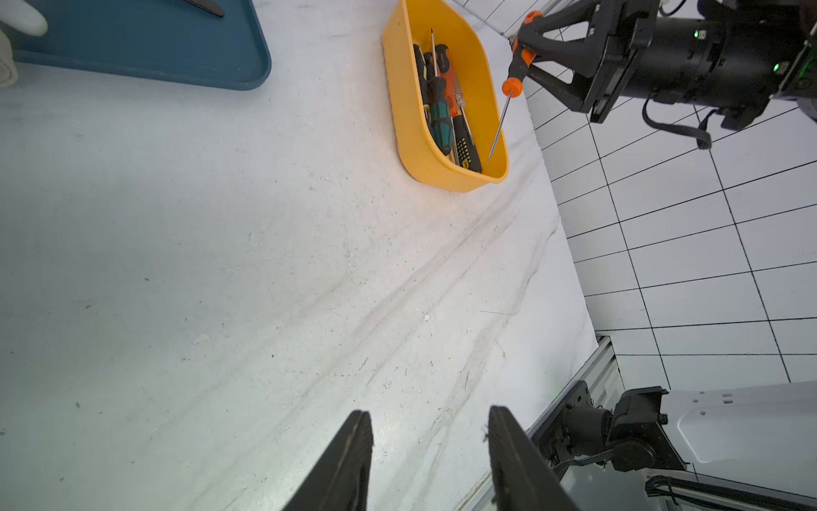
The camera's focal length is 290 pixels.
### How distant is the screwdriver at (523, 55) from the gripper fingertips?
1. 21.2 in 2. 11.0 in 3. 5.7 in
2. 11.0 in

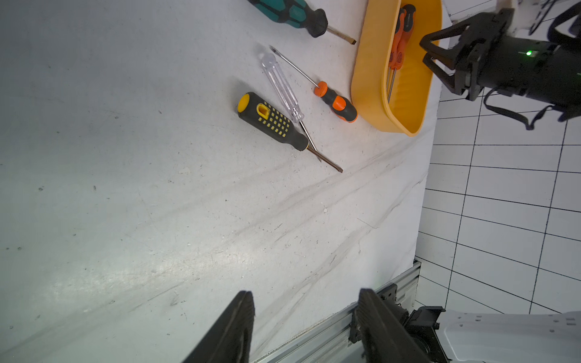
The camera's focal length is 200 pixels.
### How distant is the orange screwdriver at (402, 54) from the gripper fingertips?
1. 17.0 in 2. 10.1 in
1. 17.0 in

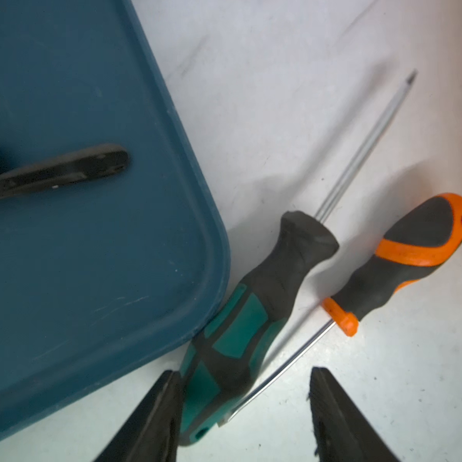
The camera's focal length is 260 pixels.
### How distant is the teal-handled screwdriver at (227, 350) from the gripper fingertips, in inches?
0.4 in

